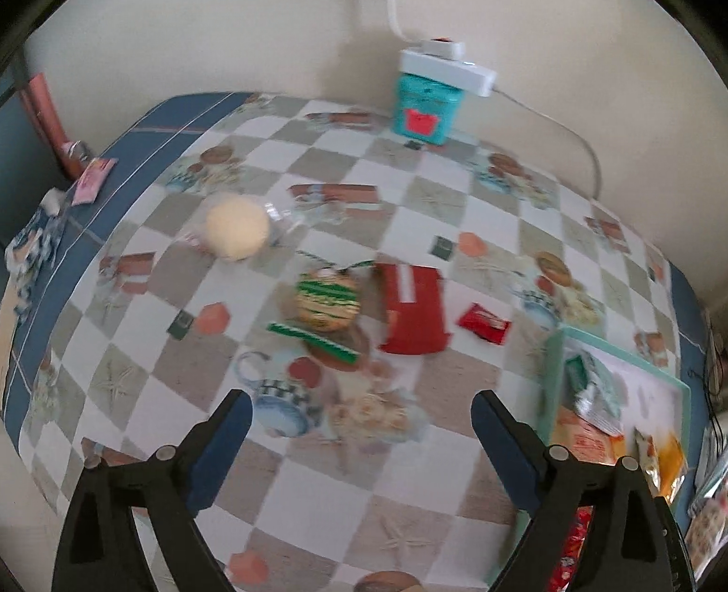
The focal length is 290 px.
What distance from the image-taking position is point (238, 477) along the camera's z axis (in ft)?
0.53

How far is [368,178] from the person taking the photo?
30.2 cm

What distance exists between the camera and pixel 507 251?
0.27 m

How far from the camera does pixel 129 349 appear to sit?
194mm

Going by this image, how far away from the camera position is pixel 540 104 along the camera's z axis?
28.0 cm

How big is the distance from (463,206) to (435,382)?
0.19 m

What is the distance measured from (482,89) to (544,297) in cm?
25.0

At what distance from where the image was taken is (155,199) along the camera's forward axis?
10.88 inches

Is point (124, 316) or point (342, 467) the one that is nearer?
point (342, 467)

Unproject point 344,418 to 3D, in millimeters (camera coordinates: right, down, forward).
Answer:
(-14, 85, 189)

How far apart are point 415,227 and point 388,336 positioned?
0.12 m

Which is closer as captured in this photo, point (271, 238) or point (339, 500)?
point (339, 500)

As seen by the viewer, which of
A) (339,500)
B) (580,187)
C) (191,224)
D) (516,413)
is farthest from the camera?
(580,187)

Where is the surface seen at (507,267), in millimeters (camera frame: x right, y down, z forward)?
(142, -29, 261)

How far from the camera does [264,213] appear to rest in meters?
0.23

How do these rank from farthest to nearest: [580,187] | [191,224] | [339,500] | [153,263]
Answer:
[580,187], [191,224], [153,263], [339,500]

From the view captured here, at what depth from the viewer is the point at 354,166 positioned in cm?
31.1

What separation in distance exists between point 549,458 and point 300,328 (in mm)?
188

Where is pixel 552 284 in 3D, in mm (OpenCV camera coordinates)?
(198, -15, 258)

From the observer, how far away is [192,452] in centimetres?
6.4

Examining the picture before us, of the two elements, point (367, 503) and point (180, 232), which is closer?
point (367, 503)

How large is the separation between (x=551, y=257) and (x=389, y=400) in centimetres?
24.0

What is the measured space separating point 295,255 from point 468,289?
6.11 inches
